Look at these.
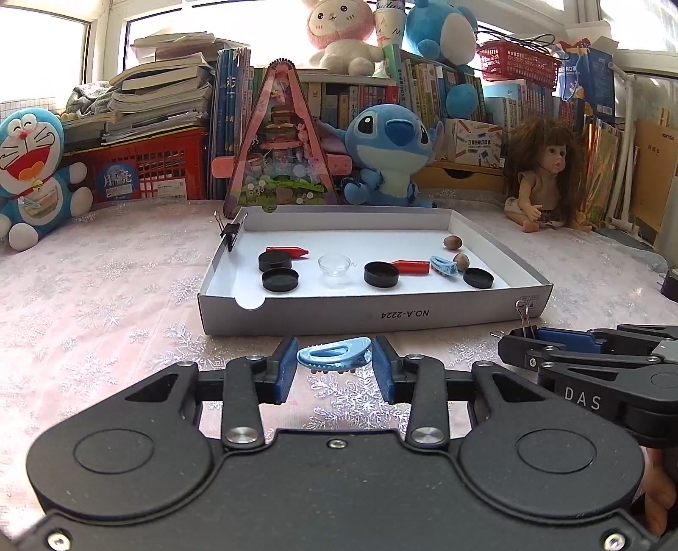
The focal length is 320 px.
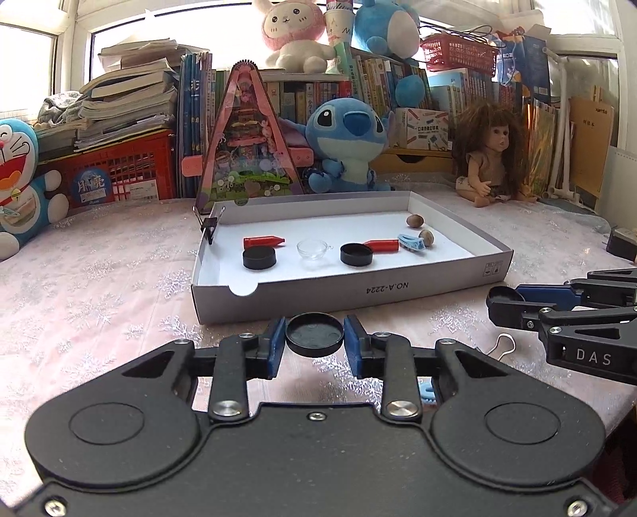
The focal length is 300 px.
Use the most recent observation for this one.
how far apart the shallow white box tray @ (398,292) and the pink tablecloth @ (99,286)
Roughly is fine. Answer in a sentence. I get 29 centimeters.
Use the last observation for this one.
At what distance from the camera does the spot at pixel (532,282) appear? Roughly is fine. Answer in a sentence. I'd estimate 26 centimeters.
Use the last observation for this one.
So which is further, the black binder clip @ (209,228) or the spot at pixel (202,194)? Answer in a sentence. The spot at pixel (202,194), it's more distant.
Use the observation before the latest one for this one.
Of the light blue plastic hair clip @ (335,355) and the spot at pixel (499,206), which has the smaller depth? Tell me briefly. Closer: the light blue plastic hair clip @ (335,355)
